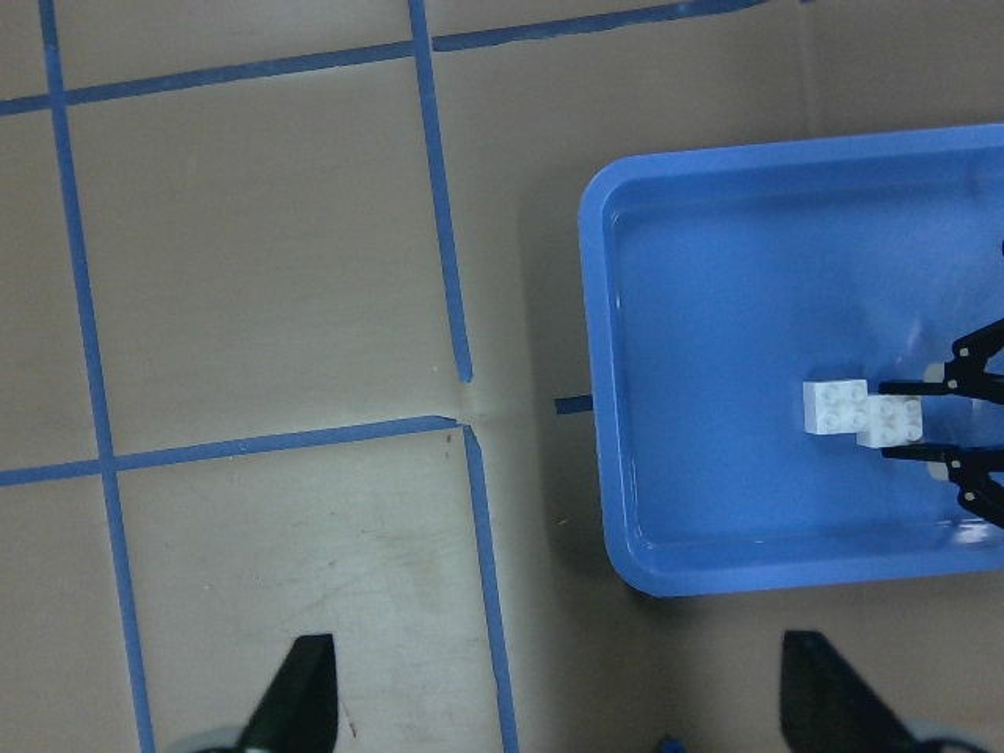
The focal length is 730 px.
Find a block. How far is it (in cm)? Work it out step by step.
Pixel: (835, 403)
Opposite edges: (835, 381), (835, 433)
Size in pixels = 433 - 381 = 52 px
Actual size: about 3.2 cm
Depth = focal length * actual size / size in pixels = 730 * 3.2 / 52 = 44.9 cm
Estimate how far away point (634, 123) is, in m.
0.461
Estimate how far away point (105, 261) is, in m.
0.471
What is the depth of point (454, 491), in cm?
47.1
